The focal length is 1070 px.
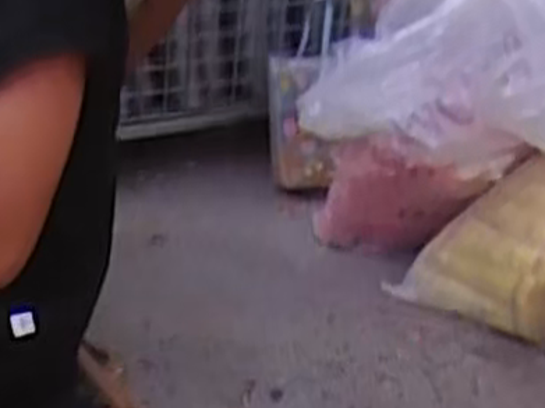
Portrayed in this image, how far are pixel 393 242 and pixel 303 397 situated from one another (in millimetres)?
383

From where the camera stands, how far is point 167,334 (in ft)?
4.77

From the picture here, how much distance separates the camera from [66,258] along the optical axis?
0.80 meters

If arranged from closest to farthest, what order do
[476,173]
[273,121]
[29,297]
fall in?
[29,297] < [476,173] < [273,121]

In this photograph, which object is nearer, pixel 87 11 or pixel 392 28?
pixel 87 11

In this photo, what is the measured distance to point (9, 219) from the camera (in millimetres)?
748

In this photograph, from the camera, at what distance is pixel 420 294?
1597 mm

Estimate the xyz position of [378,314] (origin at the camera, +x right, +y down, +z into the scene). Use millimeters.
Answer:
(158, 165, 1609)

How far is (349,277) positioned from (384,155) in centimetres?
24.6

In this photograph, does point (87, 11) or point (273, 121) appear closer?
point (87, 11)

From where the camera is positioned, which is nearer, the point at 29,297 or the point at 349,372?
the point at 29,297

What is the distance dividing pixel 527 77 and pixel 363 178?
0.26 meters

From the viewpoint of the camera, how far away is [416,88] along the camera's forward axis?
149.1 cm

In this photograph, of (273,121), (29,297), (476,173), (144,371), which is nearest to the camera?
(29,297)

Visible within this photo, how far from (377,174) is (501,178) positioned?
0.20 m

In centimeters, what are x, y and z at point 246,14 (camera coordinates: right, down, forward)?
(-4.2, -29.6, 169.0)

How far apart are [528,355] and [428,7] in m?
0.51

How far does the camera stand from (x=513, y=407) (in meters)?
1.41

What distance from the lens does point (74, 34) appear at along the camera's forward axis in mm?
897

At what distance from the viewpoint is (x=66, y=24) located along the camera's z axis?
87.3 centimetres

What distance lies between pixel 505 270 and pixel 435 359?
16.3 centimetres

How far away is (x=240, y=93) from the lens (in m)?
1.77

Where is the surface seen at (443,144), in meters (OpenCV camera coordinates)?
(0.238, -0.083, 1.503)
